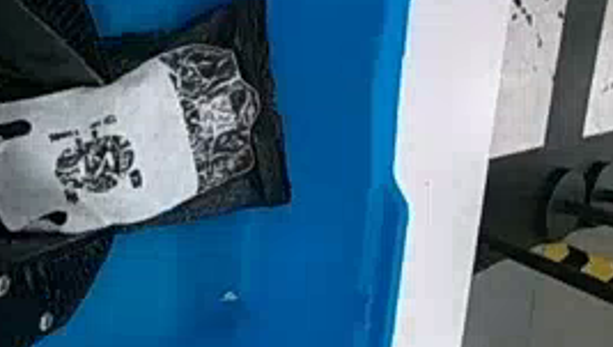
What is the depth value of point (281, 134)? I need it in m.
0.206 meters
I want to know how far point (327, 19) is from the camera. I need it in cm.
19.1 centimeters
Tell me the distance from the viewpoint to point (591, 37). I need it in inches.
79.7 inches
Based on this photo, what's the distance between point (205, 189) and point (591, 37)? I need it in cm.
225.4 centimeters
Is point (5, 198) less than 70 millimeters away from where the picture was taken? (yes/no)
no
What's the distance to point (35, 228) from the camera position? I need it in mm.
161 millimeters
